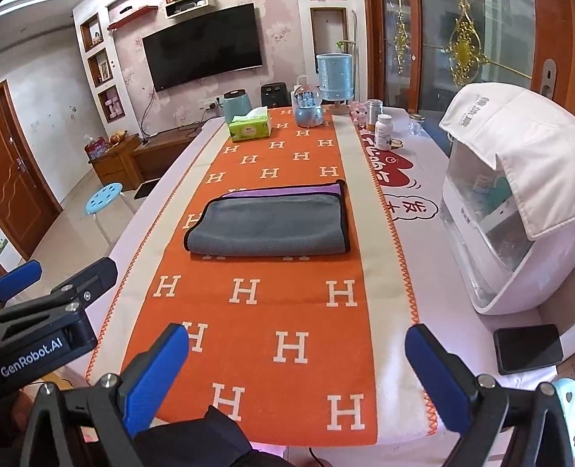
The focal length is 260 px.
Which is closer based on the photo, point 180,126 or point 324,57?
point 324,57

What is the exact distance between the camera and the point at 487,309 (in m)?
0.269

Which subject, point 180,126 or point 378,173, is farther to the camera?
point 180,126

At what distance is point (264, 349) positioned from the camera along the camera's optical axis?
32.3 cm

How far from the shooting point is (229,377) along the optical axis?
297mm

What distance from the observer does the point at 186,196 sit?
0.629 metres

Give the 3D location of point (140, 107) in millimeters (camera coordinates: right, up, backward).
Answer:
(-1593, 1388, -2229)

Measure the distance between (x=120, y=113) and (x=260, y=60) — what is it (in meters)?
1.623

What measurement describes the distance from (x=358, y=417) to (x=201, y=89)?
8.773ft

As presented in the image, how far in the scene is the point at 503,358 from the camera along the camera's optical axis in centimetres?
23.4

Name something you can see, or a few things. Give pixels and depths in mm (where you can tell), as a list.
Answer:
- towel (271,226): 482 mm
- white cloth cover (555,172)

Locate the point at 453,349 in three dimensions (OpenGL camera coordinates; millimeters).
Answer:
(229, -158, -276)

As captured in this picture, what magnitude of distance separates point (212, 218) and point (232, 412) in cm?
37.4

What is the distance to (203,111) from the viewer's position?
231.0 cm

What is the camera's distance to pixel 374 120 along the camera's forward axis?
75.7 cm

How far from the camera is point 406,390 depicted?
0.825 ft

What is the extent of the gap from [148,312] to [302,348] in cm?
26.9

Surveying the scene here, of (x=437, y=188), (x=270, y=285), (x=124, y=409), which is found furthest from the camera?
(x=437, y=188)
